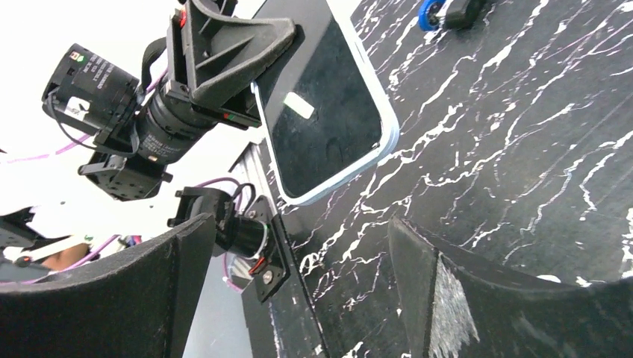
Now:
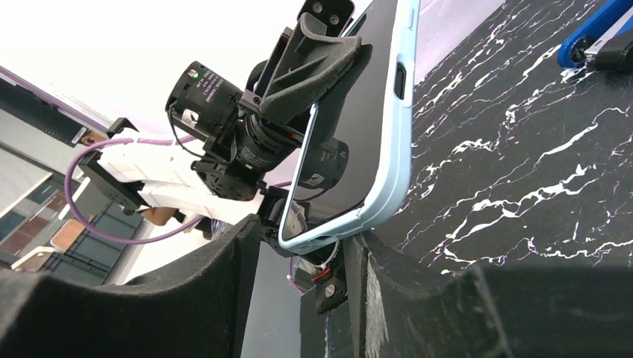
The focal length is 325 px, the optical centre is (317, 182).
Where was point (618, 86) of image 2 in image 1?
[465, 39]
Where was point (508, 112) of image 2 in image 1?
[391, 77]
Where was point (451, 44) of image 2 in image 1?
hidden
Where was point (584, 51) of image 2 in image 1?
[437, 15]
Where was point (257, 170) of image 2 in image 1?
[162, 161]
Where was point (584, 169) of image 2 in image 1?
[454, 109]
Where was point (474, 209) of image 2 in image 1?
[379, 164]
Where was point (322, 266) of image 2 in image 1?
[256, 257]
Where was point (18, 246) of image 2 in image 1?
out of view
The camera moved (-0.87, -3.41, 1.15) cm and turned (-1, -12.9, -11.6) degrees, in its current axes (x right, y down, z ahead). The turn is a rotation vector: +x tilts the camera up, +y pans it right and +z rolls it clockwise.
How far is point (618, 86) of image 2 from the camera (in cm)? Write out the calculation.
Match in image 1: (465, 39)
Lens distortion: small
With the camera's turn undone = (465, 39) rotated by (1, 12.9, 11.6) degrees = (600, 55)
Parallax in y = 55 - 86 = -31 px
Pixels from centre = 55 - 182 = -127 px
Depth = (focal length * move down - pixels from centre * move ahead) / parallax = (325 * (-3.41) - (-127) * 1.15) / (-31) = (-1108.25 - (-146.05)) / (-31) = -962.2 / (-31) = 31.0 cm
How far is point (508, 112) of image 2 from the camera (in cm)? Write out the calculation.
Match in image 1: (391, 77)
Lens distortion: small
With the camera's turn undone = (391, 77) rotated by (1, 12.9, 11.6) degrees = (497, 87)
Parallax in y = 87 - 112 = -25 px
Pixels from centre = 87 - 182 = -95 px
Depth = (focal length * move down - pixels from centre * move ahead) / parallax = (325 * (-3.41) - (-95) * 1.15) / (-25) = (-1108.25 - (-109.25)) / (-25) = -999 / (-25) = 40.0 cm
